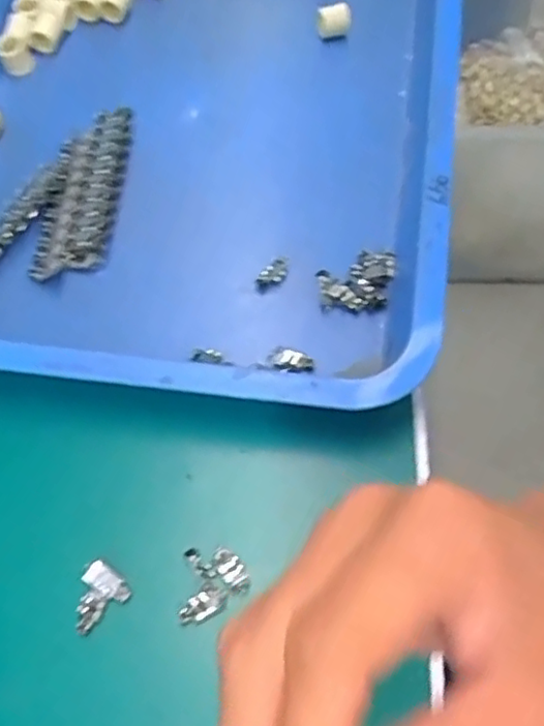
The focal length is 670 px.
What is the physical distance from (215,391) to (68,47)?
329mm

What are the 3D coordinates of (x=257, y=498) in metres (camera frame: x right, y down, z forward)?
(-0.009, 0.082, 0.393)

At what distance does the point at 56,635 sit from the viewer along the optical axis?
0.354 metres

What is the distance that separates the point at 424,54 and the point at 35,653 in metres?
0.460

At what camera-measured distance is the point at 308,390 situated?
0.346m

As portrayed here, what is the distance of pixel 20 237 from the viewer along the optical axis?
428 millimetres

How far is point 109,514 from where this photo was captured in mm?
383

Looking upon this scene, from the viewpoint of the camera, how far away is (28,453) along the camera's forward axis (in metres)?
0.380

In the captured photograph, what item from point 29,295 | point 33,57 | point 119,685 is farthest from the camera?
point 33,57

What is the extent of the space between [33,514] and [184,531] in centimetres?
8.5

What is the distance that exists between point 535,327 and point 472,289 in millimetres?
150

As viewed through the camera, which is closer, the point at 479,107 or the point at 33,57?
the point at 33,57

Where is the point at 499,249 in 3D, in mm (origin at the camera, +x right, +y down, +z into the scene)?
(414, -201, 1256)

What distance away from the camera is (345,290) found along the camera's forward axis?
1.330 ft

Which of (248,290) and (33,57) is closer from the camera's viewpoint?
(248,290)

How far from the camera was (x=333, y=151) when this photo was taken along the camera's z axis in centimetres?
50.2

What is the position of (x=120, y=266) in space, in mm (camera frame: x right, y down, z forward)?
(-93, -58, 423)

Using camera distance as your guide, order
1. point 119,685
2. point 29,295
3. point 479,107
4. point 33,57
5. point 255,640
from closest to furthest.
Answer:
point 255,640, point 119,685, point 29,295, point 33,57, point 479,107

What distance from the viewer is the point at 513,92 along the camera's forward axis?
1.271 metres

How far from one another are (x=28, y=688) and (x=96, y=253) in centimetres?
25.1

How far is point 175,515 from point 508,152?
818mm

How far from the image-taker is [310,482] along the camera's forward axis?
0.397 metres

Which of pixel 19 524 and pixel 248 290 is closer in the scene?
pixel 19 524
